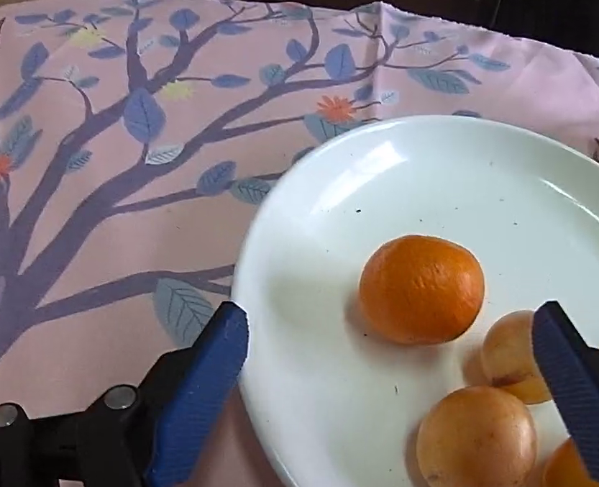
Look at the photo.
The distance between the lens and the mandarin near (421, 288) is 14.7 cm.
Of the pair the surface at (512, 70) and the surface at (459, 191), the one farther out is the surface at (512, 70).
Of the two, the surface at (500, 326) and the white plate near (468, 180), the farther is the white plate near (468, 180).
